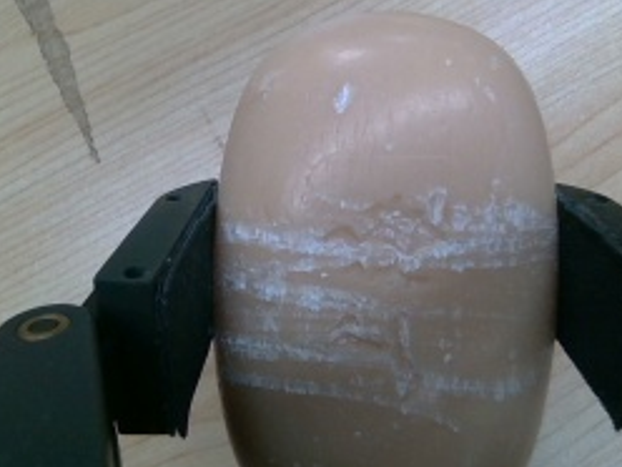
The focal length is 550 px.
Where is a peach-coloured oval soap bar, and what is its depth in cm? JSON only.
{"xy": [387, 209], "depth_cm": 7.1}
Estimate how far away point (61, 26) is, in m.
0.17
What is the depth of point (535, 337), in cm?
7.6
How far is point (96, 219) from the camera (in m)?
0.16
